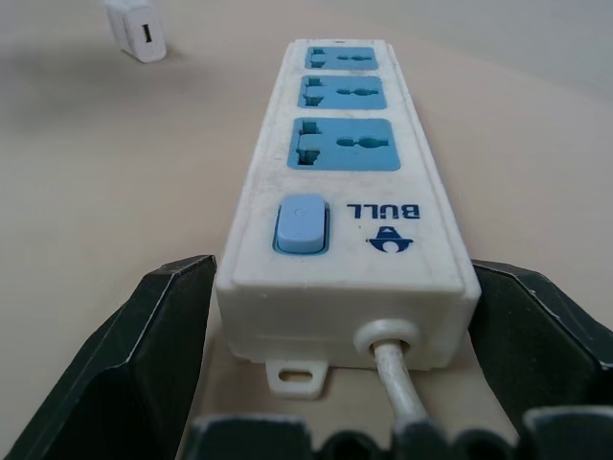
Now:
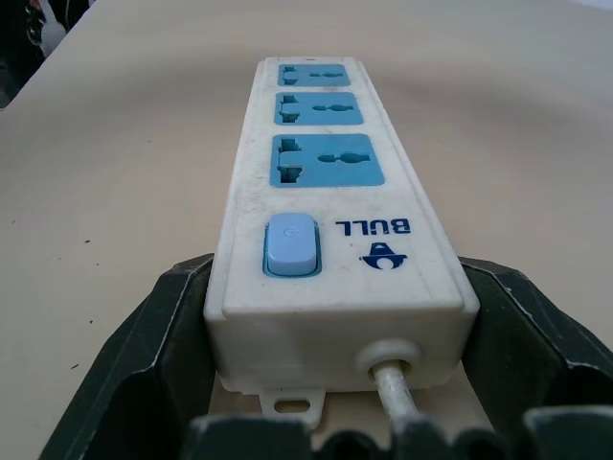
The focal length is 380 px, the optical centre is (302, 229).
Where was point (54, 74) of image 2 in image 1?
out of view
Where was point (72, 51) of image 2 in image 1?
out of view
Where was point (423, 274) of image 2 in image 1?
moved
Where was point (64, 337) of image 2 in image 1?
out of view
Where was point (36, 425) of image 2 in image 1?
out of view
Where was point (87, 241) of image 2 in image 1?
out of view
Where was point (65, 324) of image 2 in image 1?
out of view
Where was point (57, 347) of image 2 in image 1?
out of view
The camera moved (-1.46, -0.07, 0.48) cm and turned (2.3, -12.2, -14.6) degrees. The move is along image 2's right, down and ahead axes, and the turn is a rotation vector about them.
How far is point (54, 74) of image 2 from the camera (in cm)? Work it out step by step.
Same point in image 1: out of view, so can't triangulate
Depth by eye ≈ 25.8 cm
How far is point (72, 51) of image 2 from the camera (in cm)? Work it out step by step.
Same point in image 1: out of view, so can't triangulate
Depth by eye ≈ 29.5 cm
